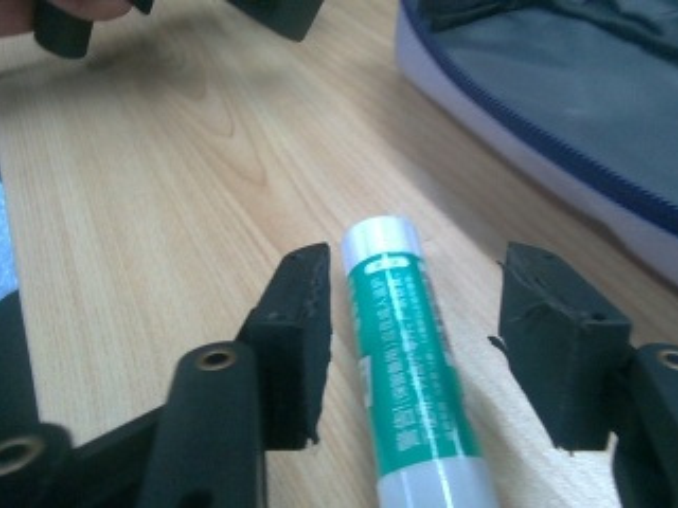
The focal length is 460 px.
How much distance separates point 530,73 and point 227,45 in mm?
171

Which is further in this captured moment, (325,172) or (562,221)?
(325,172)

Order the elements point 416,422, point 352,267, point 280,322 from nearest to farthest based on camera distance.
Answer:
point 280,322 < point 416,422 < point 352,267

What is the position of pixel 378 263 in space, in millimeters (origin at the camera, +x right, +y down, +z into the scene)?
(11, 3, 130)

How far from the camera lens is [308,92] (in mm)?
228

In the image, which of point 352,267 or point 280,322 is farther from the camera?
point 352,267

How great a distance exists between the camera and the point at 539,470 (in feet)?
0.366

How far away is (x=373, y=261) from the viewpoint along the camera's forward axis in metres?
0.131

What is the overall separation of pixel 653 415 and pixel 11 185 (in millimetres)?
257

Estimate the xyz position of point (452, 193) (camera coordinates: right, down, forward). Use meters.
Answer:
(0.043, -0.023, 0.171)

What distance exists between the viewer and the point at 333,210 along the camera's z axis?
17.7cm

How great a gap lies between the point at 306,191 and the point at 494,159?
7.6cm

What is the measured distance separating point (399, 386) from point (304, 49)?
0.214m

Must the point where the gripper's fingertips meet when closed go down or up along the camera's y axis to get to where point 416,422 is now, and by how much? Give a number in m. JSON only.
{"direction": "down", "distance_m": 0.029}

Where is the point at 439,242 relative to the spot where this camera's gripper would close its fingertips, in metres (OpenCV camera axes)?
(0.017, -0.010, 0.047)

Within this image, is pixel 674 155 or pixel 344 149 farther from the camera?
pixel 344 149

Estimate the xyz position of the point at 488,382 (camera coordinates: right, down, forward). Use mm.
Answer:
(42, 36, 127)

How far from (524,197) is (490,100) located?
0.044 m

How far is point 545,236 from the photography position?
15.2 centimetres

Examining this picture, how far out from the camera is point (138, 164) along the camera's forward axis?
215 mm

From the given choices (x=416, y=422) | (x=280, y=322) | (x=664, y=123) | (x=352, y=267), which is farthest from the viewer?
(x=664, y=123)

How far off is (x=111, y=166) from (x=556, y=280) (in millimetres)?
203

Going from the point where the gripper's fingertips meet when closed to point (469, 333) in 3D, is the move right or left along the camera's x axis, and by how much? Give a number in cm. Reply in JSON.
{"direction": "right", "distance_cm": 2.1}

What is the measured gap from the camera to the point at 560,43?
20.1 centimetres

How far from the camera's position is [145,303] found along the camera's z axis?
0.545ft

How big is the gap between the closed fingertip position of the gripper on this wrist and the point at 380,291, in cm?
0.9

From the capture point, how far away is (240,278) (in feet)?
0.542
